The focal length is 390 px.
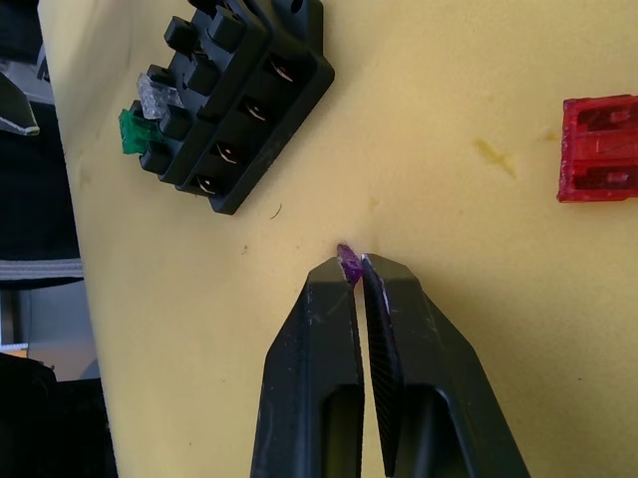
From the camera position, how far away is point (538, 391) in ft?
0.26

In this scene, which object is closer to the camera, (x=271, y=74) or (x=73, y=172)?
(x=271, y=74)

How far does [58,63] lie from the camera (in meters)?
0.35

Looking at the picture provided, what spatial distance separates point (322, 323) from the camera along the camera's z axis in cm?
6.8

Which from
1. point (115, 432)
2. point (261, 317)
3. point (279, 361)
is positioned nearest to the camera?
point (279, 361)

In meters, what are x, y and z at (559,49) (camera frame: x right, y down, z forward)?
(0.049, -0.039, 0.079)

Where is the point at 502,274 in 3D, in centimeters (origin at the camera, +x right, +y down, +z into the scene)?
(4.0, 0.8, 8.4)

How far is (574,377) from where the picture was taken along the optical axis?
7.4cm

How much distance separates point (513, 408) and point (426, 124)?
0.221 feet

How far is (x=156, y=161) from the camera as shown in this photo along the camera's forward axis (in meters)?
0.13

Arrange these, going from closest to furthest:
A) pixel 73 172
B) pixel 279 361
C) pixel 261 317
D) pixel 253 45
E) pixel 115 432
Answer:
1. pixel 279 361
2. pixel 253 45
3. pixel 261 317
4. pixel 115 432
5. pixel 73 172

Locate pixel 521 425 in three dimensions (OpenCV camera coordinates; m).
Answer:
(0.042, 0.038, 0.079)

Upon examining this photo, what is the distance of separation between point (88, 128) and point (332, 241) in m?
0.24

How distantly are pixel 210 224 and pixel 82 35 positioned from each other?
25.4 cm

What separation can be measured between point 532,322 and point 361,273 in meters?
0.04

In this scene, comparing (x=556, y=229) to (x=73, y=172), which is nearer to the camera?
(x=556, y=229)

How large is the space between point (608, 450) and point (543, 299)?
2.8 cm

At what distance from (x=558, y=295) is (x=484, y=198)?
0.03 metres

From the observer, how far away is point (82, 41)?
301 mm

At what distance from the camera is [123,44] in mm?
236

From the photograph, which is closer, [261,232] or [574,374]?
[574,374]

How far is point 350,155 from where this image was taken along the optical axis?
0.11 m

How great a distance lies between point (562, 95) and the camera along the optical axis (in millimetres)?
79
